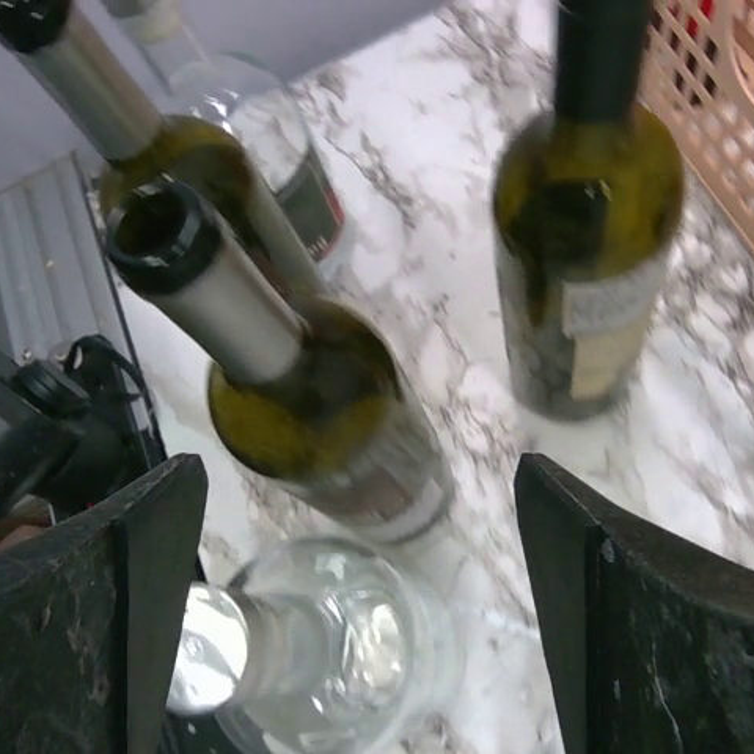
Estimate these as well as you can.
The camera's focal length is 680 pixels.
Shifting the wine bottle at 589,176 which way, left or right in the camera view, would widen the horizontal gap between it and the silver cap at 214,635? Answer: right
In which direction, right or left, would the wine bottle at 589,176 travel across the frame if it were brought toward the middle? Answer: left
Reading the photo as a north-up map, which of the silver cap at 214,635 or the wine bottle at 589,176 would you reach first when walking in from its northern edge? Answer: the wine bottle
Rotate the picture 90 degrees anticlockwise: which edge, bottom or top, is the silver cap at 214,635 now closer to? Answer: bottom
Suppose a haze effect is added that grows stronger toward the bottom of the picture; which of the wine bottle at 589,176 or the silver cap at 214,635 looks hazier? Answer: the silver cap
